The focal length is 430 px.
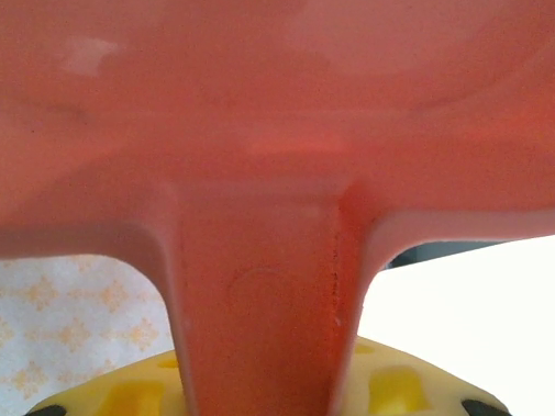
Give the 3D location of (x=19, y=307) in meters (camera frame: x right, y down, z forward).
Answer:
(-0.443, 0.172, 0.722)

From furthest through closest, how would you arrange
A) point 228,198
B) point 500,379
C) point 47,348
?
point 500,379 → point 47,348 → point 228,198

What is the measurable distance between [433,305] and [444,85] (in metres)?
0.993

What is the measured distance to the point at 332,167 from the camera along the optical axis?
66 mm

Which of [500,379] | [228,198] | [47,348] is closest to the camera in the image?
[228,198]

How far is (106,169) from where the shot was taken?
0.065 m

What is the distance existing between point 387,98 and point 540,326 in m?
1.057

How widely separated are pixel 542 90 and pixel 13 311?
0.836m

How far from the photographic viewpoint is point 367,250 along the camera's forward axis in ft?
0.179

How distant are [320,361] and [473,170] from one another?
0.037m

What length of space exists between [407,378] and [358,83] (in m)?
0.050

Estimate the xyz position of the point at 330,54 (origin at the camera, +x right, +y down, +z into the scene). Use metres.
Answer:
(0.009, -0.027, 0.076)

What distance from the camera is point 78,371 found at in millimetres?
735

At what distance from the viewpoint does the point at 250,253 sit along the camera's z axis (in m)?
0.060

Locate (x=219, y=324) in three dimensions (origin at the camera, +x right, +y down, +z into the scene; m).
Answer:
(-0.009, 0.017, 0.063)

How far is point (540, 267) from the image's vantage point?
98.2cm

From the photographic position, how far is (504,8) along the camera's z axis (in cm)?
7.4

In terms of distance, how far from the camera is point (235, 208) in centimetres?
5.8

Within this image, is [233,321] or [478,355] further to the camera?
[478,355]

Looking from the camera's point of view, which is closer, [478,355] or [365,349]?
[365,349]

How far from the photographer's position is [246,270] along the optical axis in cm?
6.1

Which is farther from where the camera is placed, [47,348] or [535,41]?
[47,348]
